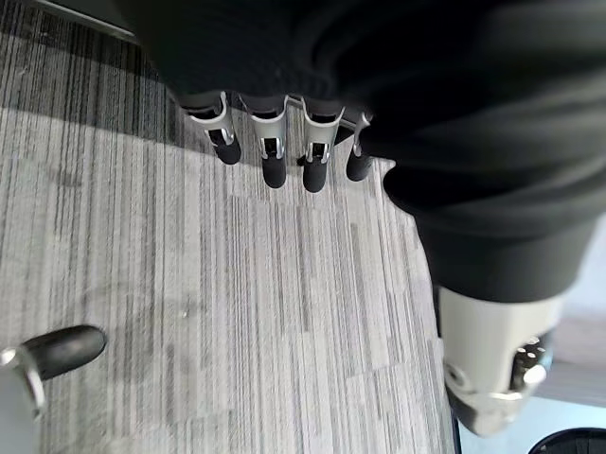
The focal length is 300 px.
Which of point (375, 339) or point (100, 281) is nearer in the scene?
point (100, 281)

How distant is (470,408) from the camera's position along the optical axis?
91 millimetres

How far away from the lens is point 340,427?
0.757 meters

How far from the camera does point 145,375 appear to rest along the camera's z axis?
54.4 cm

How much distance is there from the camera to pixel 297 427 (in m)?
0.689

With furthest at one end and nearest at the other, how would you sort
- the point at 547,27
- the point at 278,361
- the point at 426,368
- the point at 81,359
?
the point at 426,368, the point at 278,361, the point at 81,359, the point at 547,27

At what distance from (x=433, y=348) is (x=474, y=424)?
1046mm

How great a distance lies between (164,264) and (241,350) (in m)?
0.243

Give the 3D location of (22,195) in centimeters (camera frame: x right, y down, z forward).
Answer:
(-47.7, -8.1, 49.1)

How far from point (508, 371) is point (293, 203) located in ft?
2.455

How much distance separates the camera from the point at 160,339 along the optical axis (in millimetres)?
569

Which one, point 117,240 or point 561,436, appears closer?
point 117,240

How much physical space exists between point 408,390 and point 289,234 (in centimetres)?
61.5

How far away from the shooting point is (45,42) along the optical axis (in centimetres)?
53.9

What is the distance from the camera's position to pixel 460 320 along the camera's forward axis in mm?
75

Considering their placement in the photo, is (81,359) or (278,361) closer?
(81,359)

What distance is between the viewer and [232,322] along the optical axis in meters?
0.642

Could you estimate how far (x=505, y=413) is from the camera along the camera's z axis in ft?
0.284

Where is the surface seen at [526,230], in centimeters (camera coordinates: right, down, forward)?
(3.9, -0.3, 5.4)

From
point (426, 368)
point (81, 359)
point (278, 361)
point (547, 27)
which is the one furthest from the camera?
point (426, 368)

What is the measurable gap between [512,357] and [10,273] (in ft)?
2.150

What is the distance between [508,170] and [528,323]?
38mm

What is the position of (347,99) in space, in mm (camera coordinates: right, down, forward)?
(8, -31, 63)
